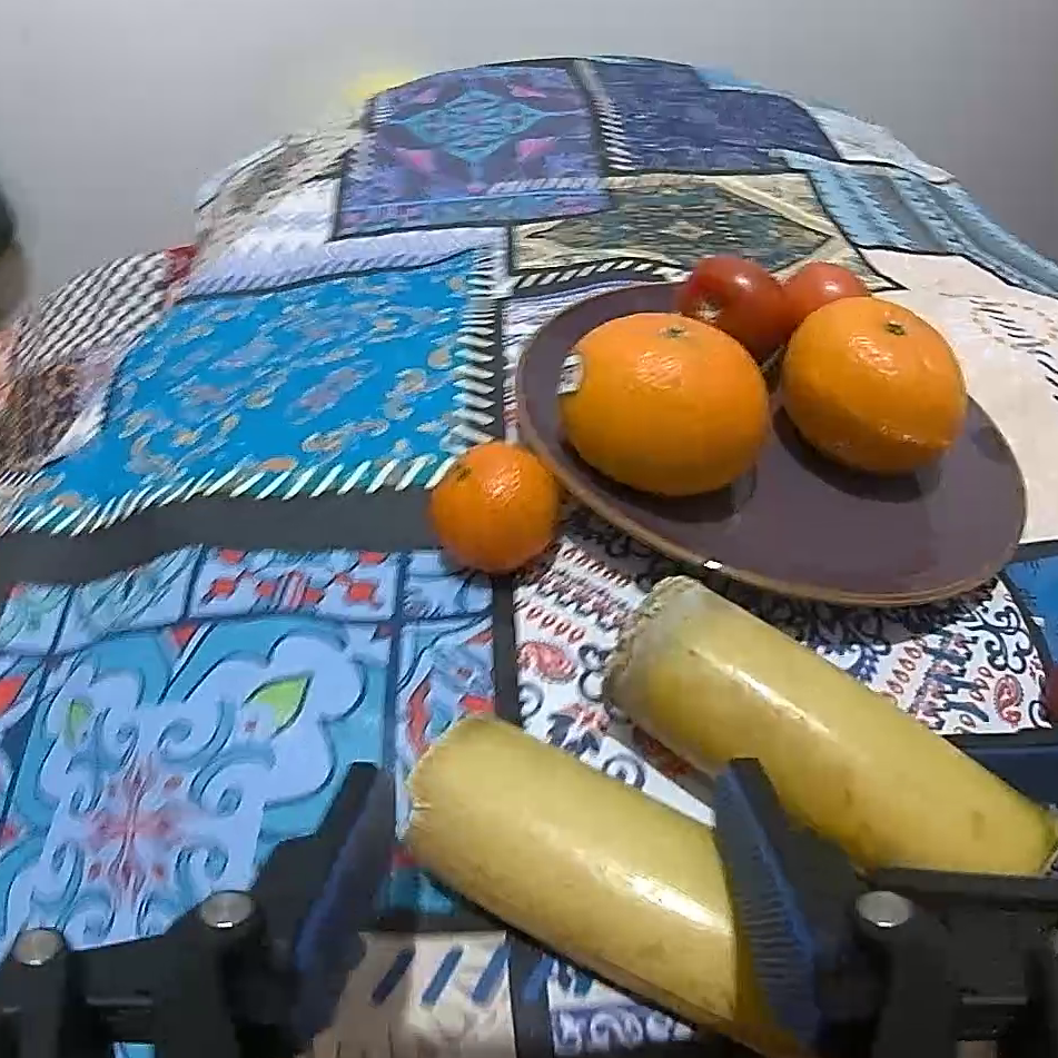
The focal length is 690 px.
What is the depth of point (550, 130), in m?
0.463
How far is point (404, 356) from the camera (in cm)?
27.5
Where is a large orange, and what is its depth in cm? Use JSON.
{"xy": [663, 398], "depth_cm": 18.4}
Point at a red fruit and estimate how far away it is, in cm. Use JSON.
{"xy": [823, 283], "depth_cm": 24.7}
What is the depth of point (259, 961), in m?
0.069
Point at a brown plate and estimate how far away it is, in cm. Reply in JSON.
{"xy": [806, 524], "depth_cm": 21.4}
